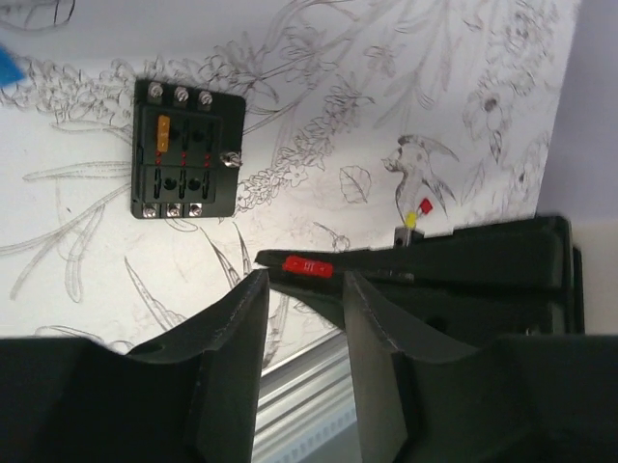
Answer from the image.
fingers to the fuse box at [183, 149] forward along the approach axis (mm) = 103
the fuse box at [183, 149] lateral position vs fingertips (mm; count right as positive) = -70
